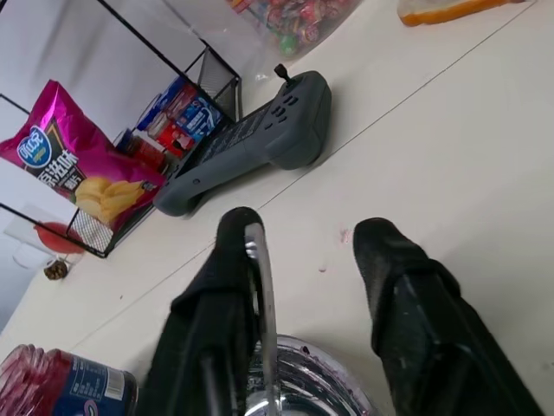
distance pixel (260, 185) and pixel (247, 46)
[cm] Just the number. 26.2
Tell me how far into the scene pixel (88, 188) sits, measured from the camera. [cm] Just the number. 45.9
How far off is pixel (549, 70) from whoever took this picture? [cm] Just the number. 16.7
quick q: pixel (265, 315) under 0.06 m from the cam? no
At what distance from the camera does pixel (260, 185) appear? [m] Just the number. 0.312
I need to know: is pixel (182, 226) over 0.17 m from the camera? yes
